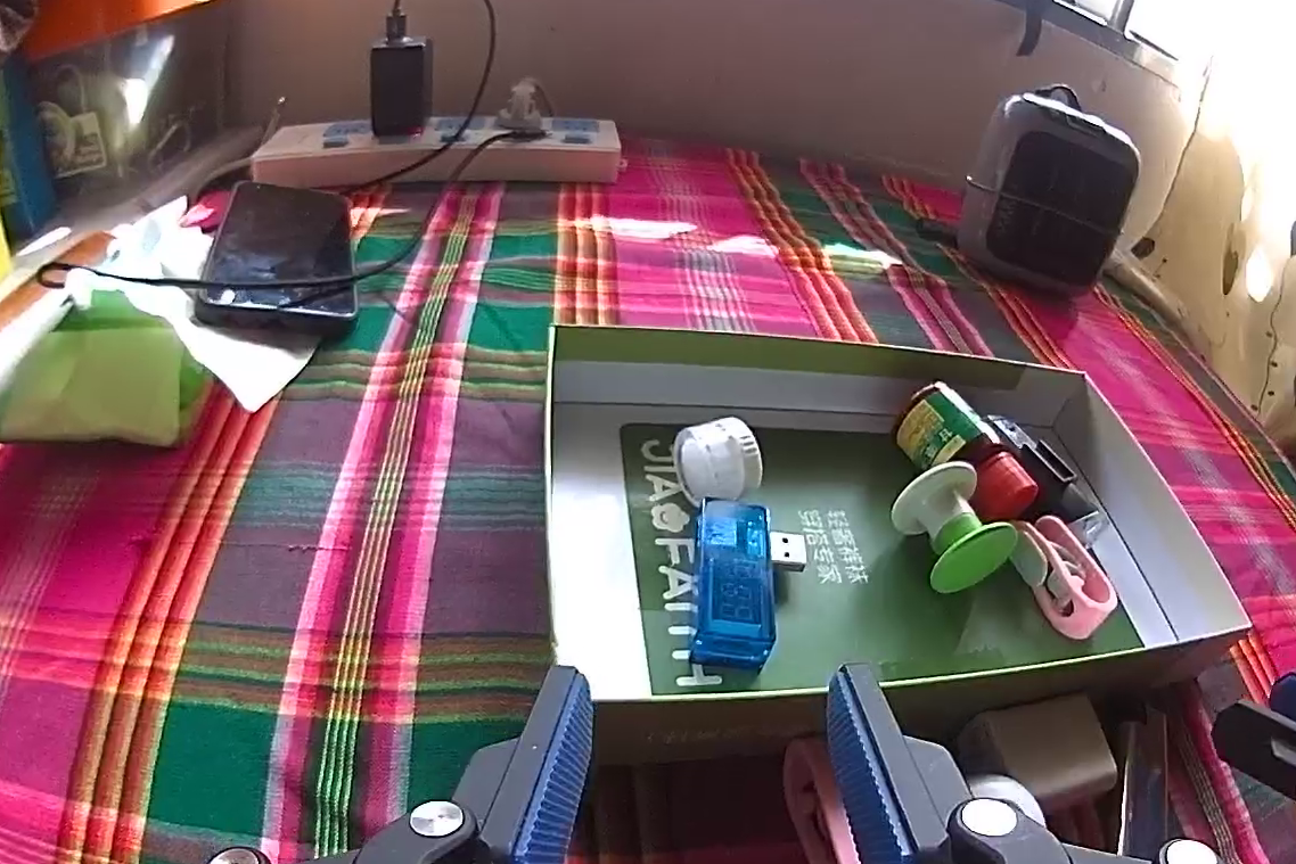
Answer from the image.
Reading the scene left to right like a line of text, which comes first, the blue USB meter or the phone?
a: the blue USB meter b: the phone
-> b
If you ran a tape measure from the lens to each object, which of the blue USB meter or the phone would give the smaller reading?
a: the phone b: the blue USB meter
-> b
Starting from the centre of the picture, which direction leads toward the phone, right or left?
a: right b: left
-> b
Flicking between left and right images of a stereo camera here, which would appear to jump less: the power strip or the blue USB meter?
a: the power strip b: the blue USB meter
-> a
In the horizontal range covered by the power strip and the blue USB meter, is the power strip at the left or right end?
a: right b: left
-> b
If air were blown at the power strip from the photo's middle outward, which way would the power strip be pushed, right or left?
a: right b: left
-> b
